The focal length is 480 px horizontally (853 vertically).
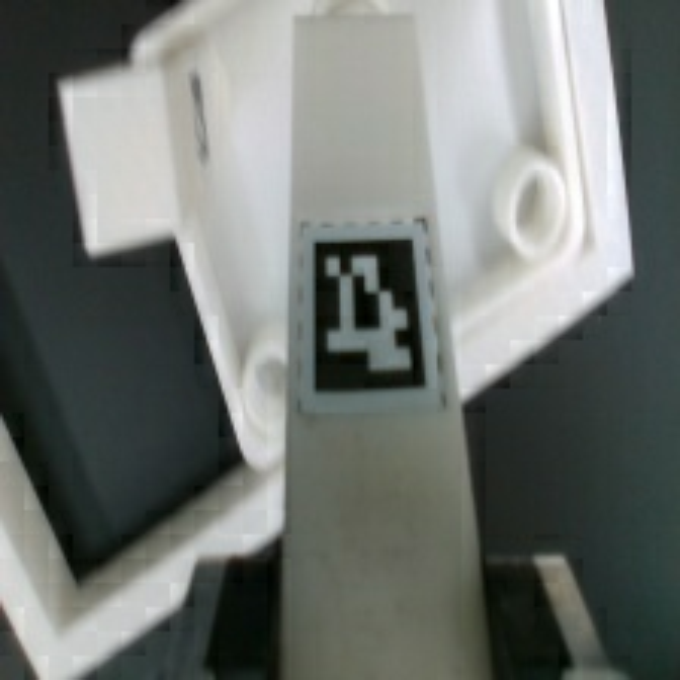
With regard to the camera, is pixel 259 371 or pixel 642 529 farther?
pixel 642 529

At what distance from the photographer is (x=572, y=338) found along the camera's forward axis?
0.326 m

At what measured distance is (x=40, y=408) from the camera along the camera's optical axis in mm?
300

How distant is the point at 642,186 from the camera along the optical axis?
30.8cm

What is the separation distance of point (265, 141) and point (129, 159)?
13.4 cm

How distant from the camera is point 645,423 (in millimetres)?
345

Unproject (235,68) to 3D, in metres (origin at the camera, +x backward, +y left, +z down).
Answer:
(-0.269, 0.061, -0.084)

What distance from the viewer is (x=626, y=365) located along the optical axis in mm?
334

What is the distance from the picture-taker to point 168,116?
0.151m

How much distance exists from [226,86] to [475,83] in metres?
0.144

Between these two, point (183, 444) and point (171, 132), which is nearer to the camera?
point (171, 132)

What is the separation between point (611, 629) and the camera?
1.257ft

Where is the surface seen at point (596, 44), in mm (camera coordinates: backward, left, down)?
(-257, -134, -87)

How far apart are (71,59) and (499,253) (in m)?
0.256

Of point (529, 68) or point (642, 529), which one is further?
point (642, 529)

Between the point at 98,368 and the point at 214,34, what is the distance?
0.136 metres

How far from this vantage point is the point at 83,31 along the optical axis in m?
0.259

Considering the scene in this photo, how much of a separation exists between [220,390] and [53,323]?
10.0cm

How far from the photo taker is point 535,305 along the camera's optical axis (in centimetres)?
28.5

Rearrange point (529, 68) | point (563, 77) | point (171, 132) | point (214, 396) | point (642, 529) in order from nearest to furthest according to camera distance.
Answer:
point (171, 132)
point (563, 77)
point (529, 68)
point (214, 396)
point (642, 529)

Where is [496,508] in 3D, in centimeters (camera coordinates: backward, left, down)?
(-34.9, -11.0, 7.1)

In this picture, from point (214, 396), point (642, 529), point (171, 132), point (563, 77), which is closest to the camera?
point (171, 132)

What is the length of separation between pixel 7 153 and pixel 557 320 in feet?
1.051
